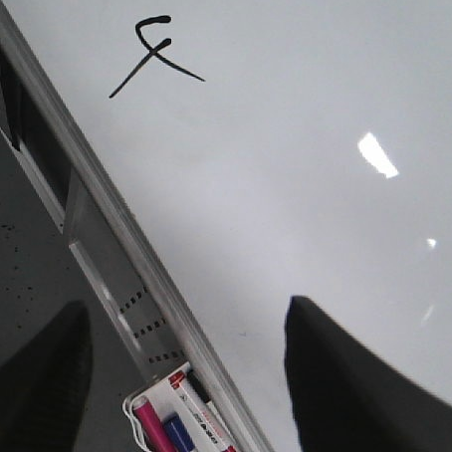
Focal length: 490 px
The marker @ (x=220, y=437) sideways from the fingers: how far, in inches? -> Roughly 1.0 inches to the right for the marker @ (x=220, y=437).
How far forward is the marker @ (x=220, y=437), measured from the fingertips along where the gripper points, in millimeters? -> The marker @ (x=220, y=437): 237 millimeters.
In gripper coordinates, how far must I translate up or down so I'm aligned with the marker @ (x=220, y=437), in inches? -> For the arm to point straight at the marker @ (x=220, y=437), its up/down shift in the tool frame is 10.9 inches down.
